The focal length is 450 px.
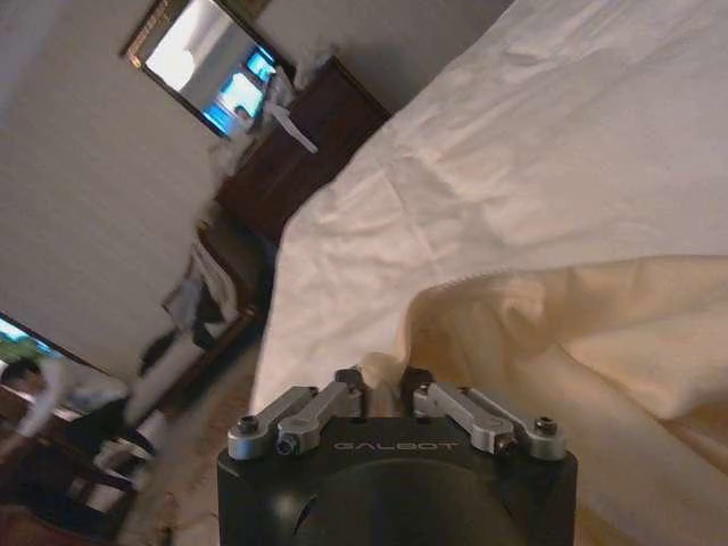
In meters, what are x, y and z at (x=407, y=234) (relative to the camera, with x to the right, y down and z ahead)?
(0.079, -0.065, 0.712)

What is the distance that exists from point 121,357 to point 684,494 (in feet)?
14.617

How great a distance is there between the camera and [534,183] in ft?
1.715

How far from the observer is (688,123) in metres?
0.398

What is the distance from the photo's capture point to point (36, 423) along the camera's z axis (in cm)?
288.2

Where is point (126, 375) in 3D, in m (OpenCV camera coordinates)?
(-2.129, 0.926, 4.069)

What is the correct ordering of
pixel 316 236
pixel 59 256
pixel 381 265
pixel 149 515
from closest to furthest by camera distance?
pixel 381 265 → pixel 316 236 → pixel 149 515 → pixel 59 256

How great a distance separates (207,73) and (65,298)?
2235 mm

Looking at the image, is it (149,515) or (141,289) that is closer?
(149,515)

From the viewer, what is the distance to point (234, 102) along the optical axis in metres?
3.127

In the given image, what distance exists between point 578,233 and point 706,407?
20.9 centimetres

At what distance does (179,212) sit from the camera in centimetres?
347.0

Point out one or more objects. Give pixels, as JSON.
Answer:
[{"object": "cream cloth", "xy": [569, 375]}]

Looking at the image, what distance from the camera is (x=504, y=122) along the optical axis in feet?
2.356

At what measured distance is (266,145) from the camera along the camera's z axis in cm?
282.8

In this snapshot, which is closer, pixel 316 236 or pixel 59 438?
pixel 316 236

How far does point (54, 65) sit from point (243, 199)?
5.145 ft

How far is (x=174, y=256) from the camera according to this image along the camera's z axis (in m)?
3.622
